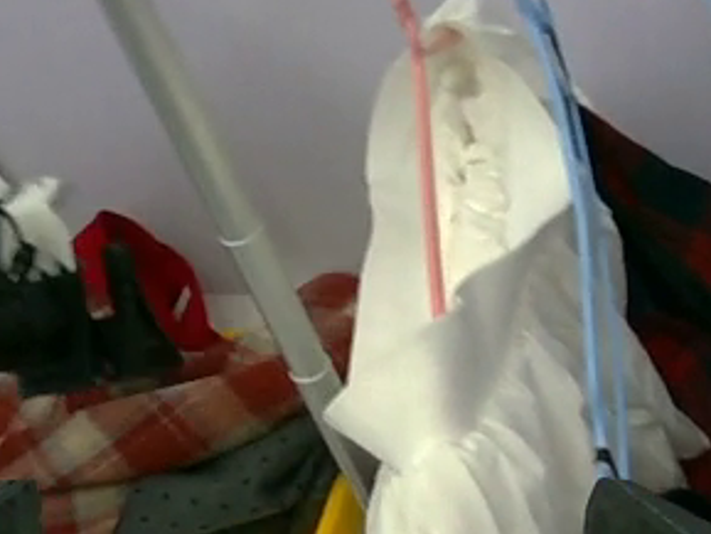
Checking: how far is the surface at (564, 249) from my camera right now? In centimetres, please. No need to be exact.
40
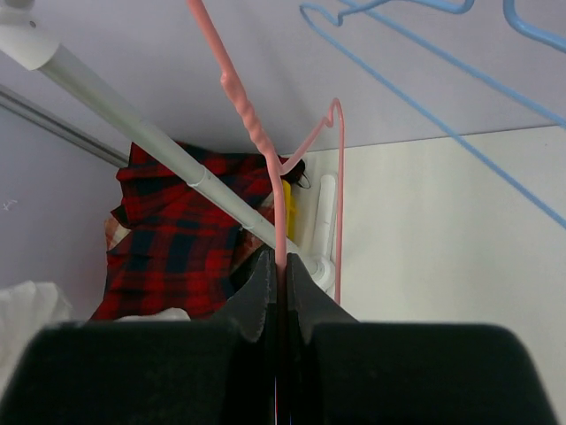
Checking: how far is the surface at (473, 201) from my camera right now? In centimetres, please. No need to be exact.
54
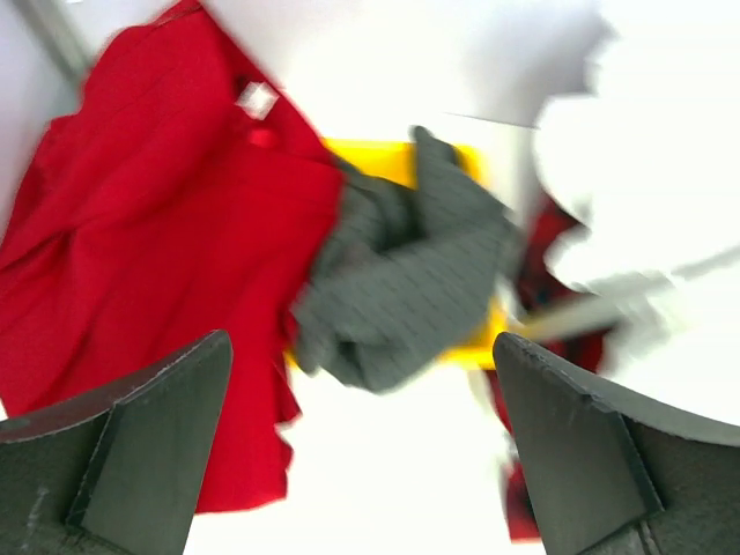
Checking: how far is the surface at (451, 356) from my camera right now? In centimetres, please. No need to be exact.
44
